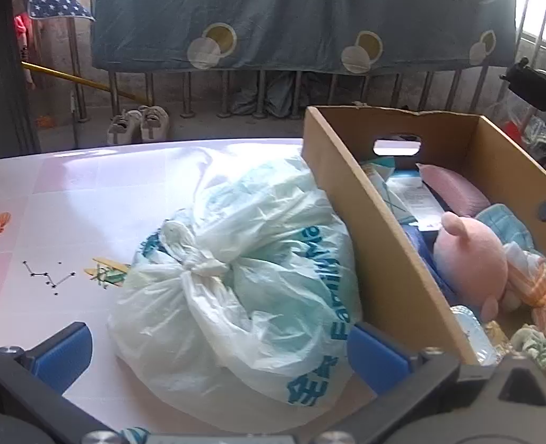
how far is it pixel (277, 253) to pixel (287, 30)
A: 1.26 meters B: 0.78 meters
A
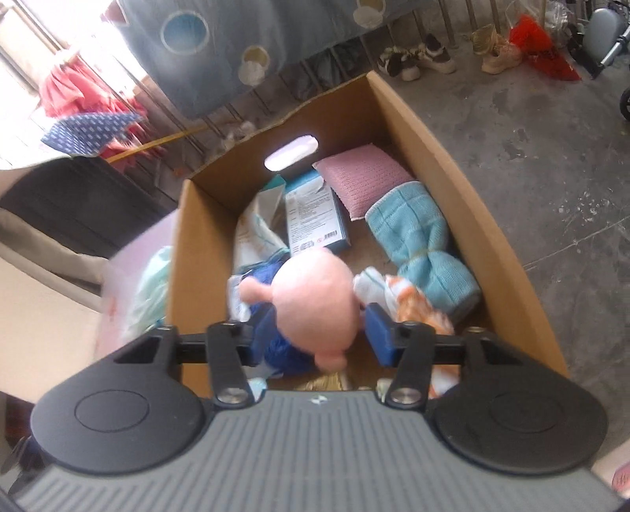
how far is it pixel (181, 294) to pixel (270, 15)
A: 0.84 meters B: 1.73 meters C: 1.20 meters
C
